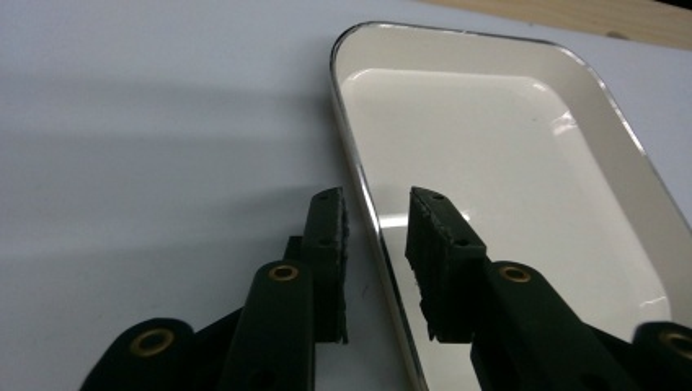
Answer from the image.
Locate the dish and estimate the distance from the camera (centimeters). (x=490, y=163), 16 cm
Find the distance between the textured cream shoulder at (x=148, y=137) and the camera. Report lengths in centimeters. not found
